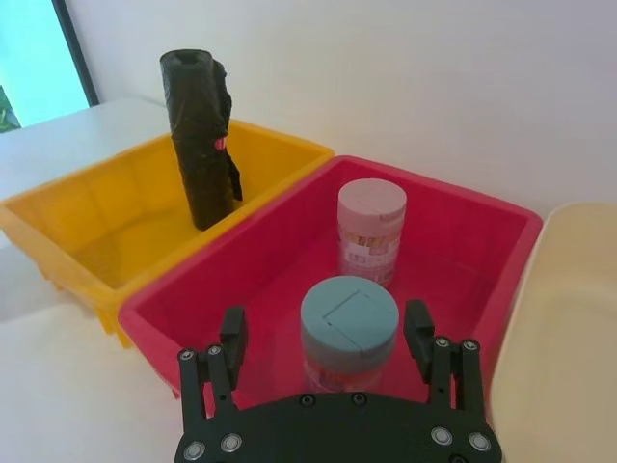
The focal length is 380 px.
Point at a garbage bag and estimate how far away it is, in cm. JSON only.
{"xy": [200, 145], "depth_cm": 31.9}
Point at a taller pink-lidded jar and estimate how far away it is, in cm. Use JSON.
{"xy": [371, 227], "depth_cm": 26.3}
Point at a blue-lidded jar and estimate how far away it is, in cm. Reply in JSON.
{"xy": [349, 313], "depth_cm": 18.8}
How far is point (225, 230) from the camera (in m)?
0.27
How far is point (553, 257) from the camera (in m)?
0.30
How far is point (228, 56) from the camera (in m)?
0.51
